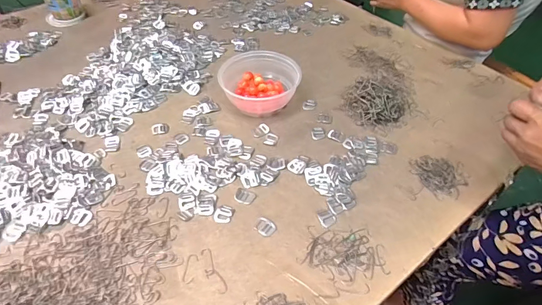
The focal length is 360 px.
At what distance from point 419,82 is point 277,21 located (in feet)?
1.418

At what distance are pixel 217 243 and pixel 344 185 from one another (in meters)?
0.232

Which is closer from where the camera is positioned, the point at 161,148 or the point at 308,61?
the point at 161,148

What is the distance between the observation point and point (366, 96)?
0.725m

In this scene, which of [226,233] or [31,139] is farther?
[31,139]

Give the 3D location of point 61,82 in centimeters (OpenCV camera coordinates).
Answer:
(-48.2, -16.0, 83.4)

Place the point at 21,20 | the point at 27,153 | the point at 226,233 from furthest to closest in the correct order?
the point at 21,20 > the point at 27,153 > the point at 226,233

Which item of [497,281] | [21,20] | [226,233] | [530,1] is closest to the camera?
[226,233]

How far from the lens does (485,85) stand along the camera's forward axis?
31.69 inches

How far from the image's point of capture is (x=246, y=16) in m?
1.046

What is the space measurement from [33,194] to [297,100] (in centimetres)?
51.9

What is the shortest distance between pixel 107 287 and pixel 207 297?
0.141m

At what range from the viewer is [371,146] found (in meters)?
0.686

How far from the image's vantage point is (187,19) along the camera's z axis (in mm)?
1045

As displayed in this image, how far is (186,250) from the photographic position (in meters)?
0.543

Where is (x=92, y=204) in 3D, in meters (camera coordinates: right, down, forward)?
(-0.295, 0.086, 0.598)

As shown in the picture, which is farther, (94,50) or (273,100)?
(94,50)

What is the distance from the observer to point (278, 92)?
76.2 cm

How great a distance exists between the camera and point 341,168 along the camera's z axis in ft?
2.075

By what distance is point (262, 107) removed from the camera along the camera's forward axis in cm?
74.4

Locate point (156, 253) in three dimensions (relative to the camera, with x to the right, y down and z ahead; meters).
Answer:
(-0.171, 0.151, 0.540)

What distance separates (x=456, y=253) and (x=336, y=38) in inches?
23.42

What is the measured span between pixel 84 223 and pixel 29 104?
14.83 inches
